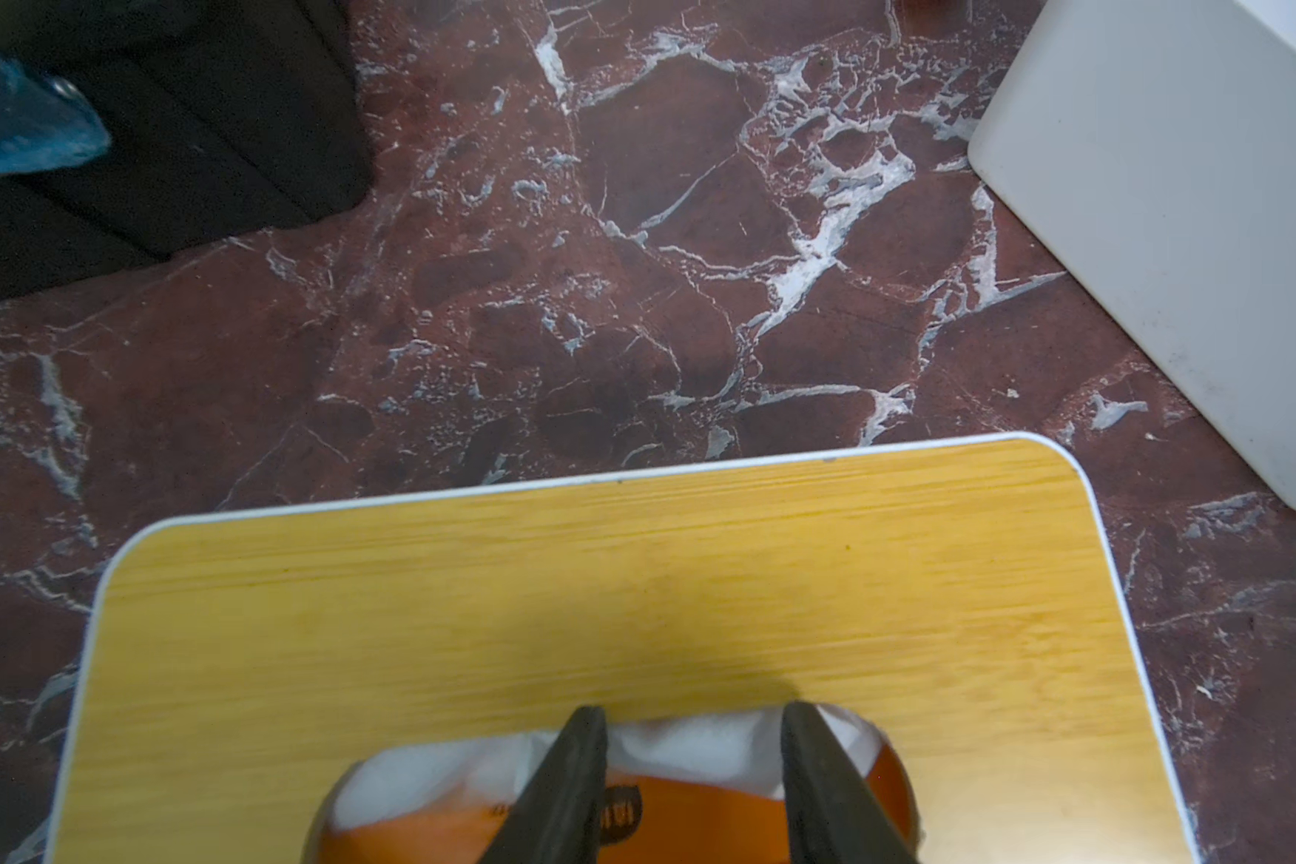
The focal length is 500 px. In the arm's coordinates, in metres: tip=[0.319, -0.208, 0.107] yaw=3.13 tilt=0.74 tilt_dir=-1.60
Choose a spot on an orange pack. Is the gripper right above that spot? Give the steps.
Orange pack: pixel (677, 837)
Going straight down, the gripper lands at: (693, 723)
Gap right in the image: about -0.003 m
Gap up in the image: about -0.020 m
Image right, in the arm's axes = (cos(yaw), sin(yaw)) = (cos(3.13), sin(3.13)) = (-1.000, 0.012)
Image up, in the arm's axes = (-sin(yaw), cos(yaw)) = (-0.012, -1.000)
Move = gap right * image right + gap up * image up = -0.003 * (-1.000, 0.012) + (-0.020) * (-0.012, -1.000) = (0.003, 0.020) m
New position = tip + move = (0.319, -0.208) + (0.003, 0.020) = (0.322, -0.188) m
Distance to move = sqrt(0.003^2 + 0.020^2) = 0.02022 m
Lined up (within 0.02 m)? 0.02022 >= 0.02, so no
